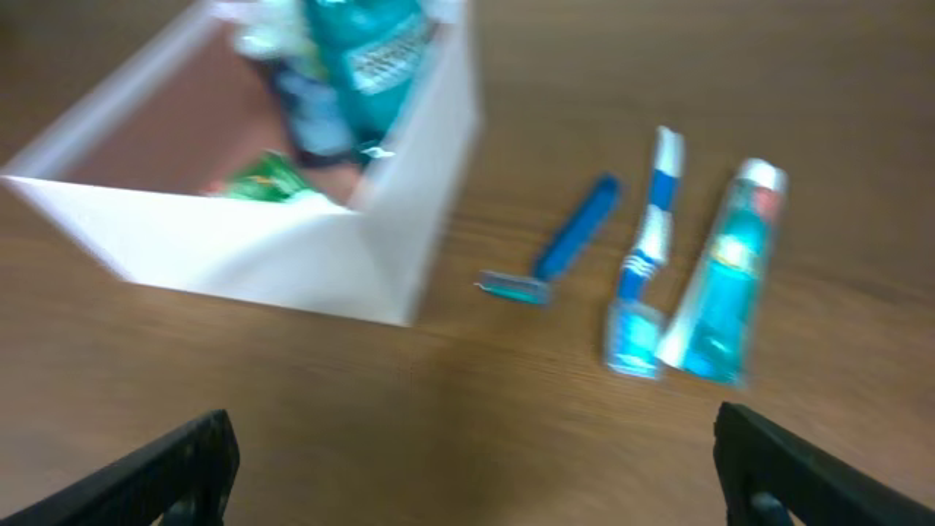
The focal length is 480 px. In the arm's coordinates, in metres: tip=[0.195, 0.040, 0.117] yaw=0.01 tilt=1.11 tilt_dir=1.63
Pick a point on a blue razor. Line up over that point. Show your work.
Blue razor: at (523, 290)
Where the gripper would land: below the picture
Gap right in the picture ≈ 0.020 m
Gap up in the picture ≈ 0.122 m
Picture right, in the arm's axes = (cos(yaw), sin(yaw)) = (cos(0.01), sin(0.01)) = (1.000, 0.010)
Picture up, in the arm's axes = (-sin(yaw), cos(yaw)) = (-0.010, 1.000)
Move = gap right * picture right + gap up * picture up = 0.020 * (1.000, 0.010) + 0.122 * (-0.010, 1.000) = (0.019, 0.122) m
New position = tip + move = (0.195, 0.040) + (0.019, 0.122) = (0.214, 0.162) m
Distance to move = sqrt(0.019^2 + 0.122^2) = 0.123 m
Already lined up (within 0.02 m)? 0.123 >= 0.02, so no
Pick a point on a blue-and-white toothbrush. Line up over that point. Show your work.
Blue-and-white toothbrush: at (634, 322)
Where the gripper would land: below the picture
Gap right in the picture ≈ 0.073 m
Gap up in the picture ≈ 0.092 m
Picture right, in the arm's axes = (cos(yaw), sin(yaw)) = (cos(0.01), sin(0.01)) = (1.000, 0.010)
Picture up, in the arm's axes = (-sin(yaw), cos(yaw)) = (-0.010, 1.000)
Move = gap right * picture right + gap up * picture up = 0.073 * (1.000, 0.010) + 0.092 * (-0.010, 1.000) = (0.072, 0.093) m
New position = tip + move = (0.195, 0.040) + (0.072, 0.093) = (0.267, 0.133) m
Distance to move = sqrt(0.072^2 + 0.093^2) = 0.118 m
Already lined up (within 0.02 m)? 0.118 >= 0.02, so no
